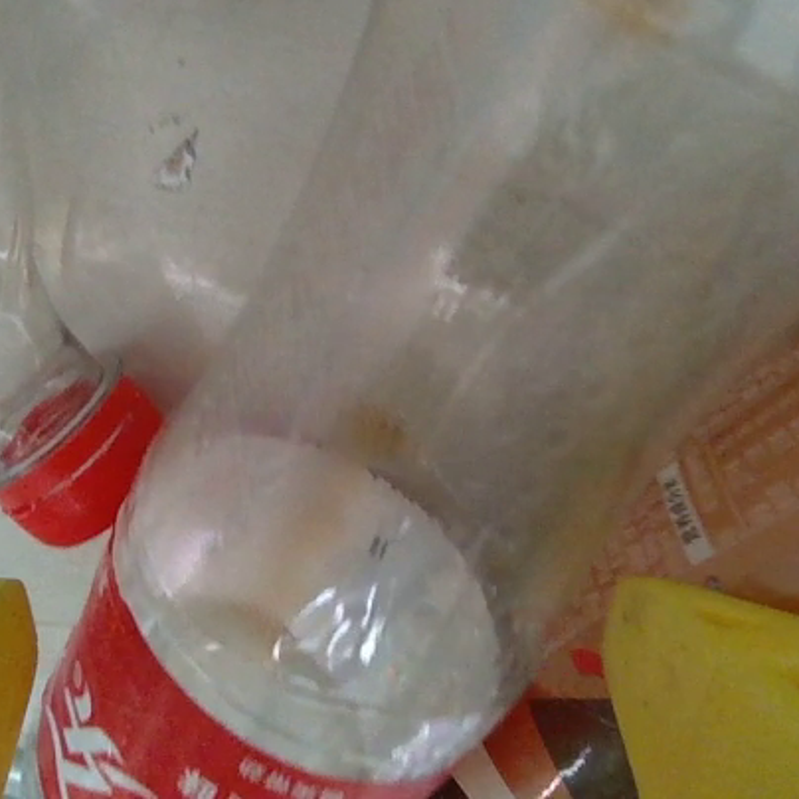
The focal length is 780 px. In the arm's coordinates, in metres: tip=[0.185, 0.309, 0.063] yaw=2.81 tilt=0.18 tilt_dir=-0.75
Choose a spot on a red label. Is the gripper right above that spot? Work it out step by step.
Red label: at (208, 734)
Spot straight below the gripper: (319, 620)
Error right in the picture ≈ -0.012 m
Error up in the picture ≈ -0.012 m
Picture right, in the arm's axes = (cos(yaw), sin(yaw)) = (cos(2.81), sin(2.81)) = (-0.946, 0.326)
Picture up, in the arm's axes = (-sin(yaw), cos(yaw)) = (-0.326, -0.946)
Move = error right × picture right + error up × picture up = -0.012 × (-0.946, 0.326) + (-0.012) × (-0.326, -0.946) = (0.015, 0.007) m
Goal = tip + move = (0.185, 0.309) + (0.015, 0.007) = (0.200, 0.316) m
Distance to move = √(0.015² + 0.007²) = 0.017 m
Lined up (within 0.02 m)? 0.017 < 0.02, so yes
